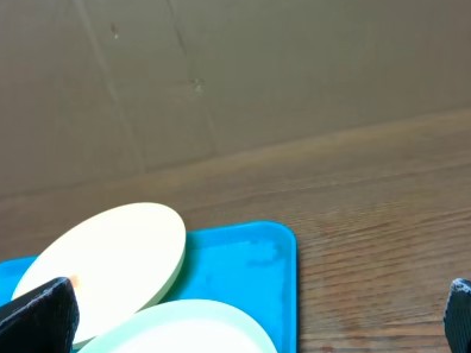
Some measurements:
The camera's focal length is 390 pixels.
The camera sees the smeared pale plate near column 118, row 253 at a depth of 17.4 inches.
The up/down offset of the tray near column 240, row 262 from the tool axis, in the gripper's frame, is 7.3 inches down.
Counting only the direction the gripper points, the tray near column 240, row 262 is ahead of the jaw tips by 9.4 inches.
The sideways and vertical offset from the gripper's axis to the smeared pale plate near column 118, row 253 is 6.5 inches left and 8.4 inches down.
